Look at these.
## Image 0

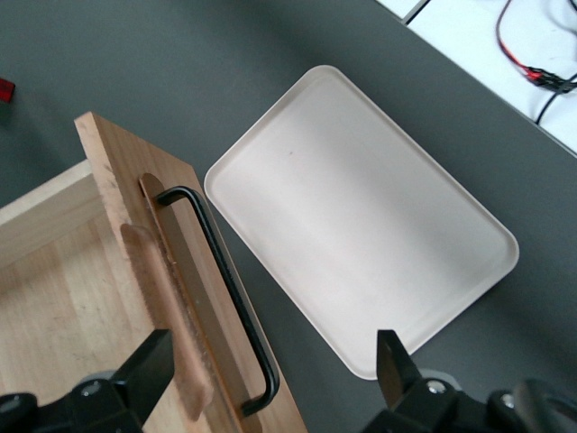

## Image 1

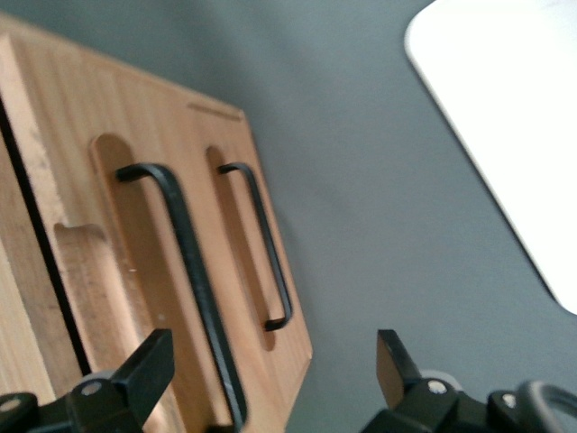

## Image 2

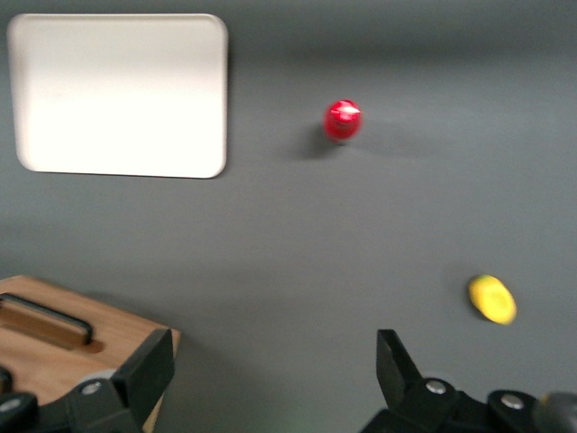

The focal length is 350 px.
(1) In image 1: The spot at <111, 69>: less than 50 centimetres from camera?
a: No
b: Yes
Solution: b
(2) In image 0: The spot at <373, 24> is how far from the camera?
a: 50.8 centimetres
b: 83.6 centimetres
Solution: a
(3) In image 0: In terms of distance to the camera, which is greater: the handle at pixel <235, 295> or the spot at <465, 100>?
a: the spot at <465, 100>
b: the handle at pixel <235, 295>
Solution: a
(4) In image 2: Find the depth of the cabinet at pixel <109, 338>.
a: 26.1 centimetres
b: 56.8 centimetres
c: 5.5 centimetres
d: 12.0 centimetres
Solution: b
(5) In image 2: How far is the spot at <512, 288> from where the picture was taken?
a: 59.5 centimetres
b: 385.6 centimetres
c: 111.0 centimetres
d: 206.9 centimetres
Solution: a
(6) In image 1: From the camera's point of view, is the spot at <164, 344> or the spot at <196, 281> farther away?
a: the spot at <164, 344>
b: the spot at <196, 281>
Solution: b
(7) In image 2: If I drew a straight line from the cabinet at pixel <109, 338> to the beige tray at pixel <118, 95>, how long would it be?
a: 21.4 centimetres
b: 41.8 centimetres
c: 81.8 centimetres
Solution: b
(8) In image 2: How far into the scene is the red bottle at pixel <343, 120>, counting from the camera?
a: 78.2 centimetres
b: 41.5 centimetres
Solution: b
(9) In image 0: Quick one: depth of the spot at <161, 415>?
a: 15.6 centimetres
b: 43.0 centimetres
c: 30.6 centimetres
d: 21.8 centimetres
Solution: c
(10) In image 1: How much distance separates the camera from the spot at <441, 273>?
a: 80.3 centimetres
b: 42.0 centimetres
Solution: b
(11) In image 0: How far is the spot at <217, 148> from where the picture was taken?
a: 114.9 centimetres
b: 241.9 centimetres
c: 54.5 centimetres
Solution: c
